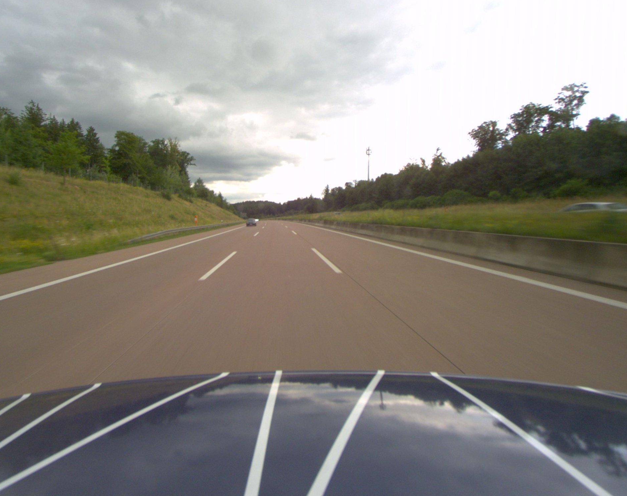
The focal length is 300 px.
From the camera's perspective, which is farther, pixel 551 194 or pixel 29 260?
pixel 551 194

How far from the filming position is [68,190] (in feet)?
87.6

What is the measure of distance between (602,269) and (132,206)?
41055mm

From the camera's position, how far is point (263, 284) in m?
7.52

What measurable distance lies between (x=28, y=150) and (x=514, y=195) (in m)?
70.1

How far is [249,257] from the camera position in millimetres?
12351

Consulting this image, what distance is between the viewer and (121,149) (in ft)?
214

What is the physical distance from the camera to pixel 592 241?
735cm

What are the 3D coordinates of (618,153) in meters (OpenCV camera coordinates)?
(35.63, -11.41, 39.32)

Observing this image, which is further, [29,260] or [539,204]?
[539,204]

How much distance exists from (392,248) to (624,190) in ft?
117

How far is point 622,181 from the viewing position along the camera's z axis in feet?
130

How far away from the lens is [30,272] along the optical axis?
9536mm

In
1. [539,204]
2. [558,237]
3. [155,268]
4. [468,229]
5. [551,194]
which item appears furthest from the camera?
[551,194]

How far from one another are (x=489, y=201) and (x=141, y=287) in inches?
2364

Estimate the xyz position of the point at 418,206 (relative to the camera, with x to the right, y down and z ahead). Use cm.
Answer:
(2511, -1056, 7685)

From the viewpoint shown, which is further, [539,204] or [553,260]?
[539,204]

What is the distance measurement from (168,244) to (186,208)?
44.0 m

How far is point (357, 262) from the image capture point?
10.5m

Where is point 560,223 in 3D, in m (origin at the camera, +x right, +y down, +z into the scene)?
(6.91, -0.76, 9.46)

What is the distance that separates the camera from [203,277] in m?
8.28

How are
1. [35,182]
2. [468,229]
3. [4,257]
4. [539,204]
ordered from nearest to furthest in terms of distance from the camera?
1. [468,229]
2. [4,257]
3. [35,182]
4. [539,204]

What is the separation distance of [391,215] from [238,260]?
1367 centimetres
